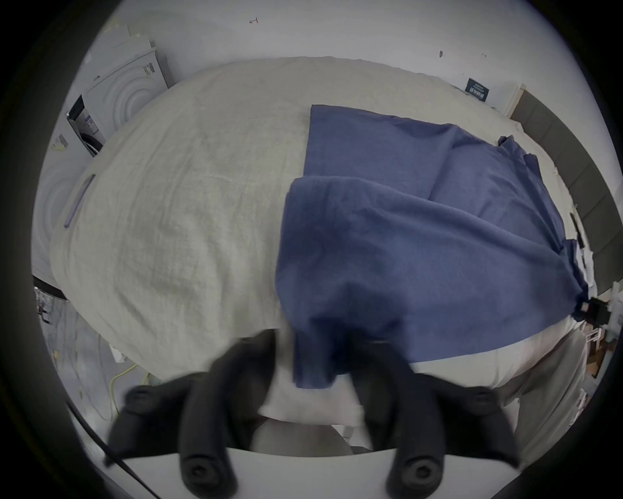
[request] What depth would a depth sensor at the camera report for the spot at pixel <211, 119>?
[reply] 234 millimetres.
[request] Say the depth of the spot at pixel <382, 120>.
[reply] Roughly 214 millimetres from the viewpoint.
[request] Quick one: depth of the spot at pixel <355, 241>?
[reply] Estimated at 162 millimetres.
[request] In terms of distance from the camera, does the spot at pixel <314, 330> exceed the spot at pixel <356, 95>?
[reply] No
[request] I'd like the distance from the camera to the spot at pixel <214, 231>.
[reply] Estimated at 148 millimetres.
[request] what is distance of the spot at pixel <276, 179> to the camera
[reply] It's about 170 millimetres away.
